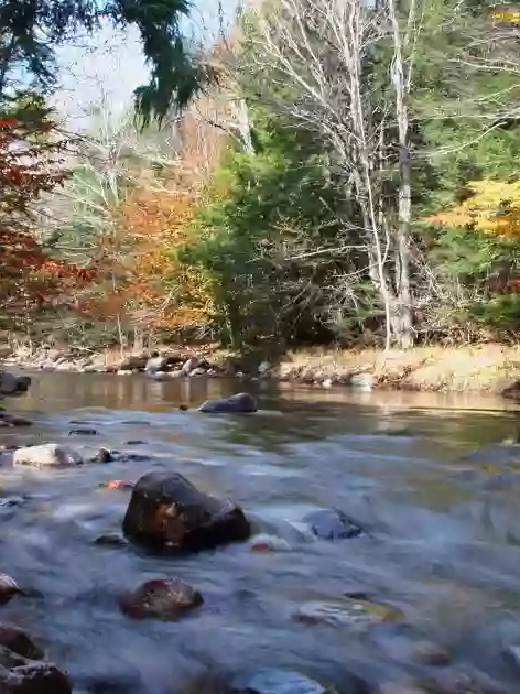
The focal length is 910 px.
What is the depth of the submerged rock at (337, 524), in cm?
521.5
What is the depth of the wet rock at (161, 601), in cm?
382.2
